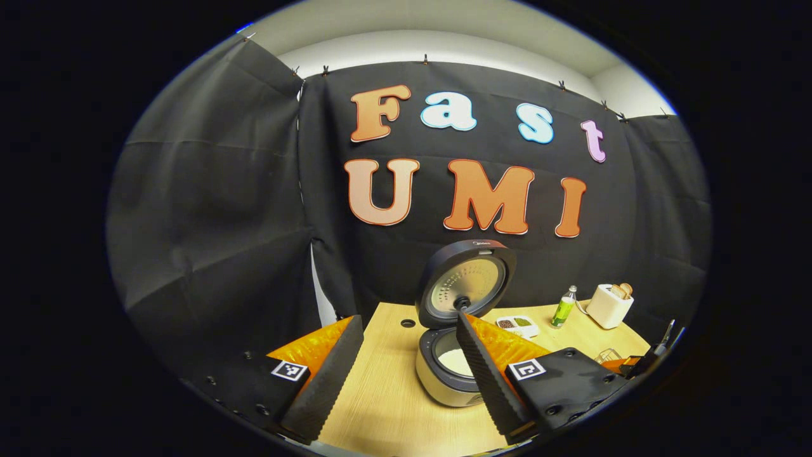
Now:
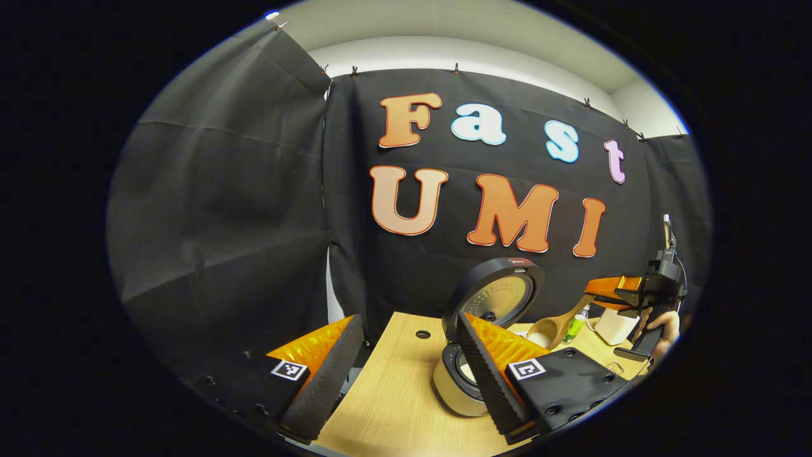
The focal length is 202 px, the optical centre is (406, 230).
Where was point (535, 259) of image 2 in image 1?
[512, 241]
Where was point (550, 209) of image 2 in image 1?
[527, 191]
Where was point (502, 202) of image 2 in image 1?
[475, 186]
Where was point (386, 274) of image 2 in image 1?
[369, 266]
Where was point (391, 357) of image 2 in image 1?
[376, 347]
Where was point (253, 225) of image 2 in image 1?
[235, 227]
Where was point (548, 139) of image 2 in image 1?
[520, 122]
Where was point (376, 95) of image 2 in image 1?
[347, 91]
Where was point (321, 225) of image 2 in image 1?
[303, 222]
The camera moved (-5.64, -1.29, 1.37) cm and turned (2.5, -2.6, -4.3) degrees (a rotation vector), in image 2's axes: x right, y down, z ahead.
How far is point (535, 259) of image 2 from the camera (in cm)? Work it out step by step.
Match in image 1: (512, 241)
Lens distortion: too large to triangulate
Depth by eye: about 73.4 cm
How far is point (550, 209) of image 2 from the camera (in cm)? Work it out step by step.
Match in image 1: (527, 191)
Lens distortion: too large to triangulate
Depth by eye: about 68.6 cm
